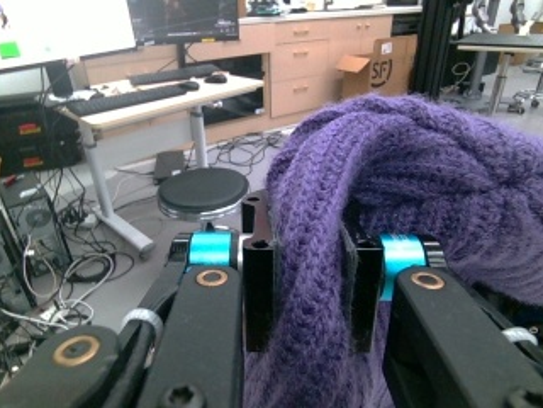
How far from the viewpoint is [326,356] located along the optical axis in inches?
3.02

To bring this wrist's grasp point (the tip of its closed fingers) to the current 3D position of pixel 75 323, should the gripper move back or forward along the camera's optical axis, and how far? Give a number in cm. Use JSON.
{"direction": "forward", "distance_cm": 117.4}

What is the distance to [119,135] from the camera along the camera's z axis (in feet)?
5.741

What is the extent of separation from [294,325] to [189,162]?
244.0 cm

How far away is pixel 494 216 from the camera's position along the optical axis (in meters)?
0.095

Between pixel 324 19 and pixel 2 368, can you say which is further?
pixel 324 19

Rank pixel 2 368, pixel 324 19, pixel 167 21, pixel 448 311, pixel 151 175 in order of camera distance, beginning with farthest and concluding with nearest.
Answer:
1. pixel 324 19
2. pixel 151 175
3. pixel 167 21
4. pixel 2 368
5. pixel 448 311

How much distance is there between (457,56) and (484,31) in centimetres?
29.7

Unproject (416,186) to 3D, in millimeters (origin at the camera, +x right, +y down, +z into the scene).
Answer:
(37, -5, 95)

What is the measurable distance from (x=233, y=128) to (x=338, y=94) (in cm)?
109.5

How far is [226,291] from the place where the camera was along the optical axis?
0.069 metres

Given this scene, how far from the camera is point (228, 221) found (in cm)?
123.3

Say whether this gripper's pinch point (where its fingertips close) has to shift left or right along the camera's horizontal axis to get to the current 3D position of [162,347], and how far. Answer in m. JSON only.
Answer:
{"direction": "left", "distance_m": 0.023}

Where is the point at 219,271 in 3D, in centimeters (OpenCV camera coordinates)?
(-1.1, 1.4, 7.6)

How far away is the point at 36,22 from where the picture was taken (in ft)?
4.193

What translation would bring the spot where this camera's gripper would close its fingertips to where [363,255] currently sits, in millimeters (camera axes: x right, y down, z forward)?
(14, 4, -30)

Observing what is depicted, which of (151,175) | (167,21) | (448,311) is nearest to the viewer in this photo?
(448,311)

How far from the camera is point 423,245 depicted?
86 millimetres

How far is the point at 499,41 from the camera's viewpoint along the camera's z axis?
1.879m

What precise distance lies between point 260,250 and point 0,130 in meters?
2.811

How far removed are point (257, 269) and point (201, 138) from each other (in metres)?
2.013

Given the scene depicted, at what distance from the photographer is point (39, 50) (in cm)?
131.5

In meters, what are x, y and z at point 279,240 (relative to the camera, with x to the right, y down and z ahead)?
(0.002, 0.009, 0.087)

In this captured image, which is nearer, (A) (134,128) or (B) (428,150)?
(B) (428,150)

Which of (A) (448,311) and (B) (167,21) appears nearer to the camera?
(A) (448,311)

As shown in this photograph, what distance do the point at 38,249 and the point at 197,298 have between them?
1.682 meters

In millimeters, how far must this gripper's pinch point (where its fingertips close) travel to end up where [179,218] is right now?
1116
